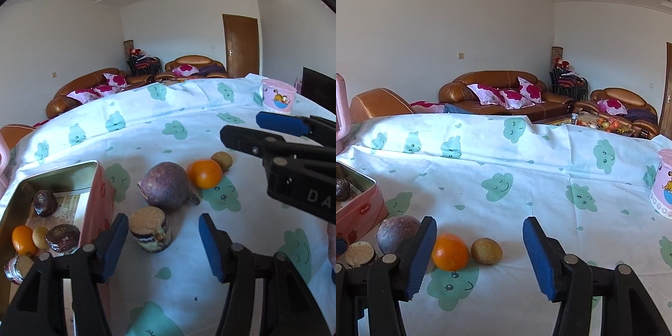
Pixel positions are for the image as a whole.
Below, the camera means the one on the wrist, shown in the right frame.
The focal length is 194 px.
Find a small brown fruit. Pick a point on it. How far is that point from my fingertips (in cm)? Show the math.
Where the fingertips would meet: pixel (480, 223), depth ≈ 12.9 cm
Small brown fruit: pixel (485, 251), depth ≈ 16.4 cm
Forward = object depth - fingertip depth = 16.4 - 12.9 = 3.5 cm
Right of the fingertips ≈ 0.5 cm
Down from the fingertips ≈ 3.6 cm
Straight-line distance = sqrt(forward^2 + right^2 + down^2) = sqrt(3.5^2 + 0.5^2 + 3.6^2) = 5.0 cm
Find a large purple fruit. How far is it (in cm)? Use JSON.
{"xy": [396, 232], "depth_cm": 15.4}
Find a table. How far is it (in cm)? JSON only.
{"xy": [507, 154], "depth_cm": 33.7}
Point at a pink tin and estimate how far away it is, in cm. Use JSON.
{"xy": [356, 205], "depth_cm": 18.3}
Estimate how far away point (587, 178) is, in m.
0.289
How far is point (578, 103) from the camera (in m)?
2.812
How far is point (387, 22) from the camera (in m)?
1.596
